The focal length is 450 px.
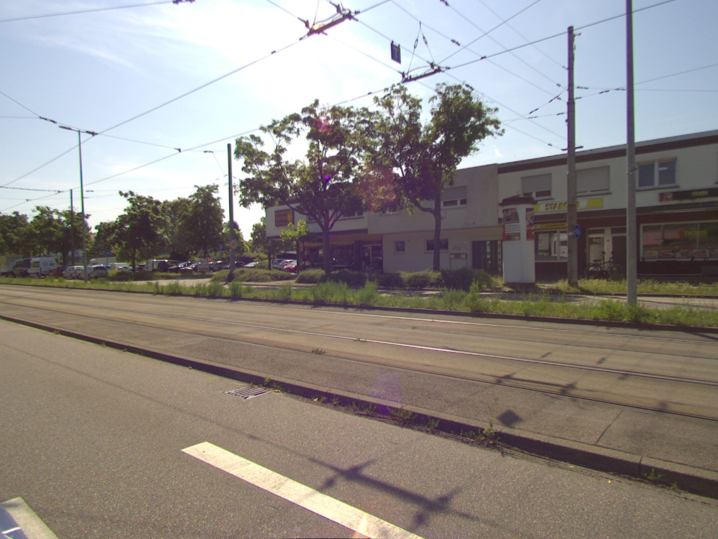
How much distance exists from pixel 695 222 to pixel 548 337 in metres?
21.4

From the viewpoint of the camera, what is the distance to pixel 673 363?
6336 millimetres

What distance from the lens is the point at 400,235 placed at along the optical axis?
3510 cm

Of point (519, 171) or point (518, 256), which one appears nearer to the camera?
point (518, 256)

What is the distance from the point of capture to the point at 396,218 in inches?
1297

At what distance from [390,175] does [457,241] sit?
11198 millimetres

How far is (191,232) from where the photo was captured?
156 ft

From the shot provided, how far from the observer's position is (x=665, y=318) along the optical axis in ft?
30.1

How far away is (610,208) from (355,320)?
19.7 metres

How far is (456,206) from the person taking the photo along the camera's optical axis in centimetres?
3028

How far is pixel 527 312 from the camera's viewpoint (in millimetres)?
10584

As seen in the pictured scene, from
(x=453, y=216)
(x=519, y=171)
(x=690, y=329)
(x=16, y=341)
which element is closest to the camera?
(x=690, y=329)

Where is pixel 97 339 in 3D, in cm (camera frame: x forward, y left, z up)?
(897, 545, -142)

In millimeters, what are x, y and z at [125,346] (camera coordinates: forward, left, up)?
(8215, 4421, -1406)

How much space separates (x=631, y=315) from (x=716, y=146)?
18259mm

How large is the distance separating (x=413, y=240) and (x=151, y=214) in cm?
2712

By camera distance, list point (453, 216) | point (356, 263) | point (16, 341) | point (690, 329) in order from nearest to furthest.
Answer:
point (690, 329) < point (16, 341) < point (453, 216) < point (356, 263)

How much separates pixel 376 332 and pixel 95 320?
28.0ft

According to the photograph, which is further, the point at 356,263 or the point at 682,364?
the point at 356,263

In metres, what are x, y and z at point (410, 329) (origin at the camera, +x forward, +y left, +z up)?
(9.75, -1.10, -1.26)

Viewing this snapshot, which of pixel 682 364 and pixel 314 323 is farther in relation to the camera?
pixel 314 323

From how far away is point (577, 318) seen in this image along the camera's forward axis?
9.90 m

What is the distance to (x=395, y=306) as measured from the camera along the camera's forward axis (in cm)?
1279
